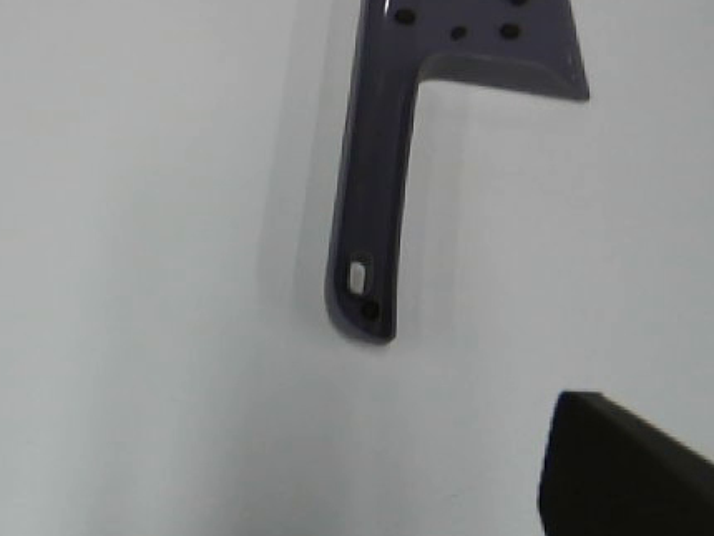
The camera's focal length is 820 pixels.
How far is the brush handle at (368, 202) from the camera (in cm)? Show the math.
Actual size ≈ 2.9 cm
Edges: (337, 200), (402, 206)
Apparent size = √((402 - 337)² + (206 - 200)²) = 65 px
Depth = focal length × actual size / apparent size = 820 × 2.9 / 65 = 36.6 cm
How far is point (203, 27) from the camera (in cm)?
41.2
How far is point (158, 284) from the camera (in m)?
0.36
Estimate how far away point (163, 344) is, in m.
0.35
